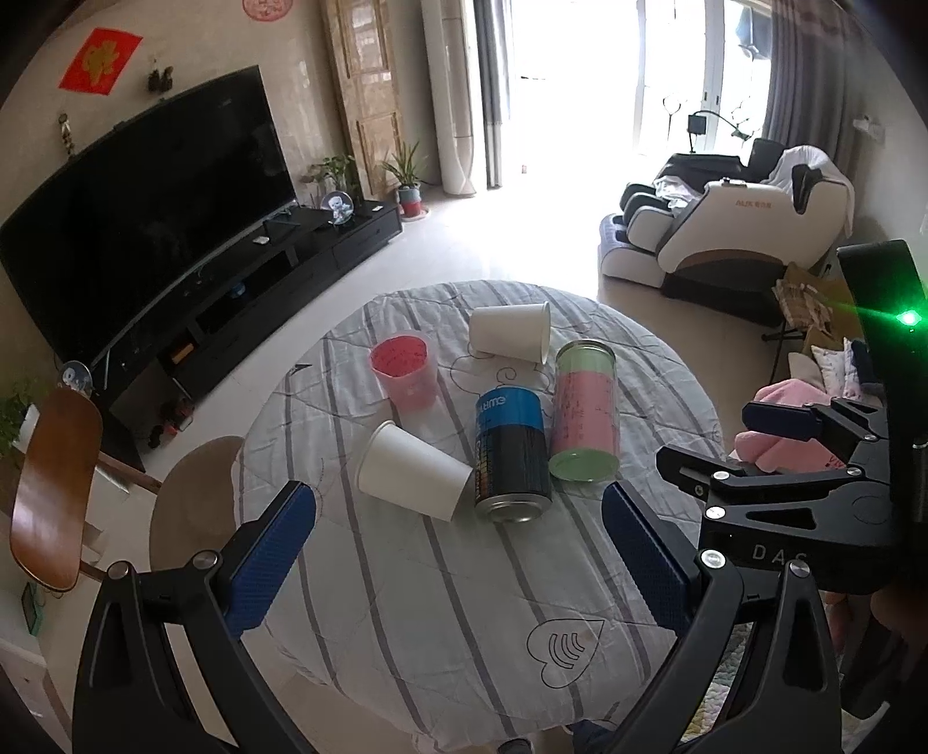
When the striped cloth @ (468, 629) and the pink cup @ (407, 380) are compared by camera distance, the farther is the pink cup.
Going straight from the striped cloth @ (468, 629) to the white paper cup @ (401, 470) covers 14.7 cm.
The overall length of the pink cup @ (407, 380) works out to 8.4 cm.
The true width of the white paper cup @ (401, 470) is 5.8 cm.
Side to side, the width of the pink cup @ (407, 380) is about 5.9 cm.
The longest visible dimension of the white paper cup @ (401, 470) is 8.7 cm.
